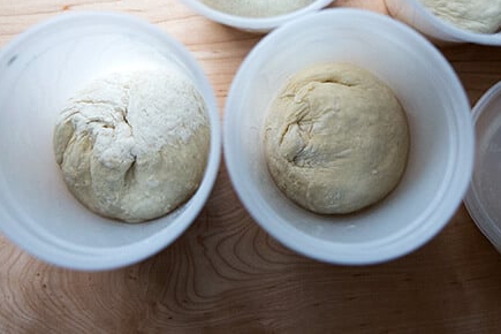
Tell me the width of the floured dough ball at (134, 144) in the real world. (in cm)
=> 8.2cm.
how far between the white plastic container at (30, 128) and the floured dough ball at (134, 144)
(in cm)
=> 5.9cm.
